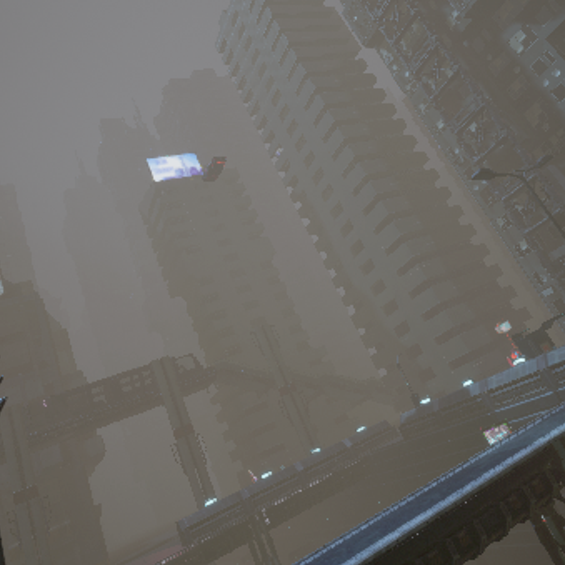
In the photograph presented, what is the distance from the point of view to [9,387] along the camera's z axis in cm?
6717

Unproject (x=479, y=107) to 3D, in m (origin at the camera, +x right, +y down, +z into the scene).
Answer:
(18.24, -16.57, 48.46)

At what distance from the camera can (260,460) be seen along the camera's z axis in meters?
78.9

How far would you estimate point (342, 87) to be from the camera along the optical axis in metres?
75.0

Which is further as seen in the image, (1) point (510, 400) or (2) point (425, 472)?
(2) point (425, 472)

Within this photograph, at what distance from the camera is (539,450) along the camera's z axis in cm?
2061

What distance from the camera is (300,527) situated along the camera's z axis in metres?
75.5

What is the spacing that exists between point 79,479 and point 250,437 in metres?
24.8

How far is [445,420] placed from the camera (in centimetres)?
4730

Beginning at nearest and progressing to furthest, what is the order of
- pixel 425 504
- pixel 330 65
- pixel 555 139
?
pixel 425 504, pixel 555 139, pixel 330 65

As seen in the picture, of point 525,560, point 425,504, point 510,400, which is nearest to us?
point 425,504

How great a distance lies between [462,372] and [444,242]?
15500mm

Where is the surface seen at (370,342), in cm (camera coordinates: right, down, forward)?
(1192, 738, 7587)

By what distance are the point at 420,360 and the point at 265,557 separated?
95.9 feet

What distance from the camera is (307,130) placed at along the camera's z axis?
247ft

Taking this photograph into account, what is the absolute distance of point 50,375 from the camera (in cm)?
7280

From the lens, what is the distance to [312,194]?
78.3 metres

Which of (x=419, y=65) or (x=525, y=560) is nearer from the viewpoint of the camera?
(x=525, y=560)

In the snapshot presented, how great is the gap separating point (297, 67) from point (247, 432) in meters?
53.0

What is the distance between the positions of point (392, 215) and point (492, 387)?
98.5ft

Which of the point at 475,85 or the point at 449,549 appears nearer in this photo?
the point at 449,549

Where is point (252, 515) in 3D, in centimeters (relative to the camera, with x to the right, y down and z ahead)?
(-285, 2023, 5184)

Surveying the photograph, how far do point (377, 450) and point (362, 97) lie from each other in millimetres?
46393
